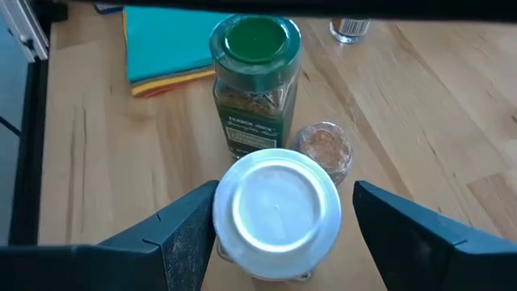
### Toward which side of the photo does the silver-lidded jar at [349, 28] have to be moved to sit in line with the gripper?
Left

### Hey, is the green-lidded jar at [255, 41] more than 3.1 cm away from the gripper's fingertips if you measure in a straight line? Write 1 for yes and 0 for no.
1

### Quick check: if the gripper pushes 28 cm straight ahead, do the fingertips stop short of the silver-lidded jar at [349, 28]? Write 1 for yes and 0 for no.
0

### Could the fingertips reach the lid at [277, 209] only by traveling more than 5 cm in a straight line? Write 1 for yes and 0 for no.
0

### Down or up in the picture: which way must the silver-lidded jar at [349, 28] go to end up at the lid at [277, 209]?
Down

